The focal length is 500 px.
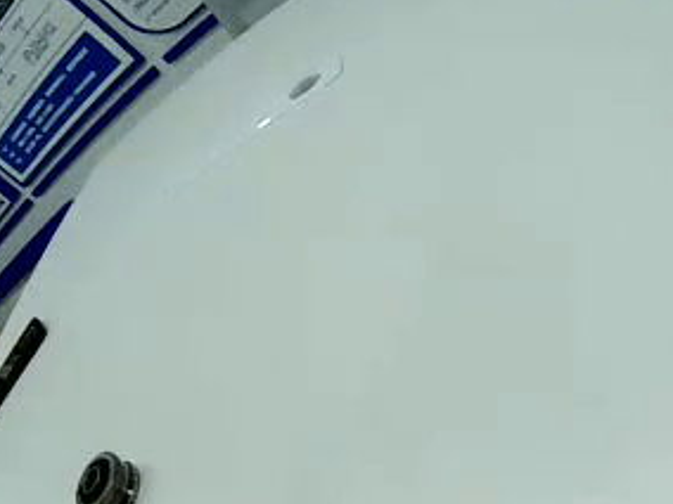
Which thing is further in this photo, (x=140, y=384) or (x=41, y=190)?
(x=41, y=190)

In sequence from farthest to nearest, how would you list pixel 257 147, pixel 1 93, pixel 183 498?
pixel 1 93, pixel 257 147, pixel 183 498

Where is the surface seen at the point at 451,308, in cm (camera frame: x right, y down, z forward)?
(4.9, 2.3, 20.7)

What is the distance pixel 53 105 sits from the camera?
7.308 ft

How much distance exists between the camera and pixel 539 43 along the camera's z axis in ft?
0.957

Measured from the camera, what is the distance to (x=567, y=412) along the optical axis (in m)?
0.147

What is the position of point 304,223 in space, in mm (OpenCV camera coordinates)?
(-21, -19, 328)

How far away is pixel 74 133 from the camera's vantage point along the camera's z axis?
2.359m

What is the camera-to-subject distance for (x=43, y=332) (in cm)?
55.3

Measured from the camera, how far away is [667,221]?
16.4 cm

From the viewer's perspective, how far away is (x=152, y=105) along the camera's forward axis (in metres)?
2.321

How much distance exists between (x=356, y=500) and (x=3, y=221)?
3280 mm

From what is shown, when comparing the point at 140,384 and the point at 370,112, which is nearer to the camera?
the point at 140,384

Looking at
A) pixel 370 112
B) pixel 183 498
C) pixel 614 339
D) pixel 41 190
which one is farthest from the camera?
pixel 41 190

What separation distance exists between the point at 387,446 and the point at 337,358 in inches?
2.25

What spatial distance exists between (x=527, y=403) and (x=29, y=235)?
3304 millimetres

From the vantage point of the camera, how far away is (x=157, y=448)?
0.868 ft

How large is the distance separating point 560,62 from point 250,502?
0.291m

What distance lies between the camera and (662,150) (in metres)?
0.184

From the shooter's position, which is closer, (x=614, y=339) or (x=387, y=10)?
(x=614, y=339)

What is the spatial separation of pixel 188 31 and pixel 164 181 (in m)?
1.776

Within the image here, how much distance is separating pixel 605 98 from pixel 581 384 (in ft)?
0.503

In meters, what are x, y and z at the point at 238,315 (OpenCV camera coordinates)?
(-0.060, 0.040, 0.304)
